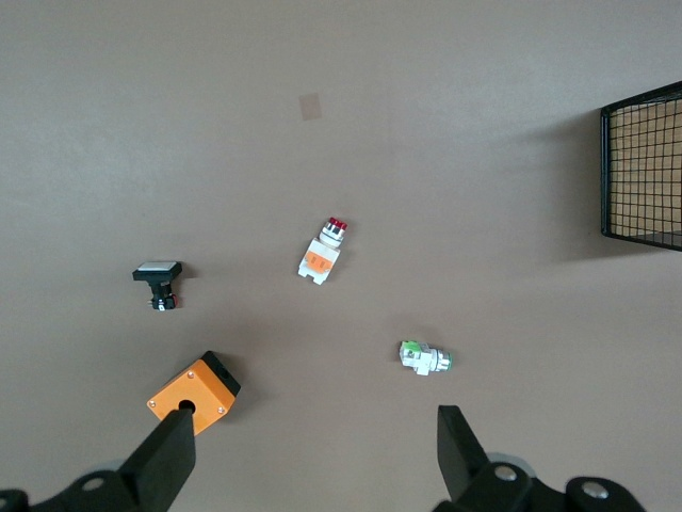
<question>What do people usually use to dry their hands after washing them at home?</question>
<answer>A towel</answer>
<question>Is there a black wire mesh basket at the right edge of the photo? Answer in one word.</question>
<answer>Yes</answer>
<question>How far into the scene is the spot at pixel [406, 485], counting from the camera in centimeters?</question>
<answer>59.4 cm</answer>
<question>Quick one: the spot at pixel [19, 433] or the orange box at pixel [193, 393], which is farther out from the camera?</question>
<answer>the spot at pixel [19, 433]</answer>
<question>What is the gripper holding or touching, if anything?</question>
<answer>The gripper isn't clearly holding anything, though its left finger overlaps the orange block in view.</answer>
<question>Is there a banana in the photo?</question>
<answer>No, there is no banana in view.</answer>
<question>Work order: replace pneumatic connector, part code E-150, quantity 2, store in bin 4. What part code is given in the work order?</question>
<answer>The part code is E-150.</answer>
